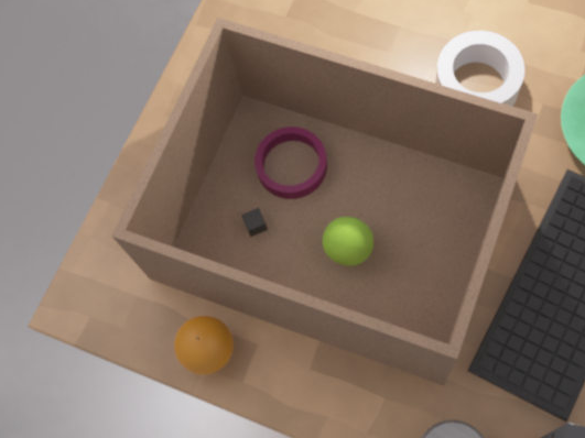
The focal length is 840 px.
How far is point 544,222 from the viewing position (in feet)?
3.472

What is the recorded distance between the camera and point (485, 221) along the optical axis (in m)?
1.078

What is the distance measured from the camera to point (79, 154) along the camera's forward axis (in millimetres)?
2233

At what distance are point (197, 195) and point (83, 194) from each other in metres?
1.142

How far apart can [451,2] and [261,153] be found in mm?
362

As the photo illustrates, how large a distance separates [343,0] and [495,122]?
360 mm

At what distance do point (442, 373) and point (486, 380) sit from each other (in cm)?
8.6

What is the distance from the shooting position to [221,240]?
1.102m

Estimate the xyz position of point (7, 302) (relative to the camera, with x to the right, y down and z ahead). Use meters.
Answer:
(-0.708, 0.207, 2.105)

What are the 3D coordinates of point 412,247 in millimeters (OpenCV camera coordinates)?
(155, 36, 1075)

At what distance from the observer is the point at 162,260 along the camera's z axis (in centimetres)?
95.3

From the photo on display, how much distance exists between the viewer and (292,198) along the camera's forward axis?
1111 millimetres

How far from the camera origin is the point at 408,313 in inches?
41.12

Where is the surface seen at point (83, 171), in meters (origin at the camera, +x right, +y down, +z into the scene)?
(-0.547, -0.125, 2.215)

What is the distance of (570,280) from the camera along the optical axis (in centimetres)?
102.9

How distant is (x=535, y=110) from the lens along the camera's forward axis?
1.130 metres
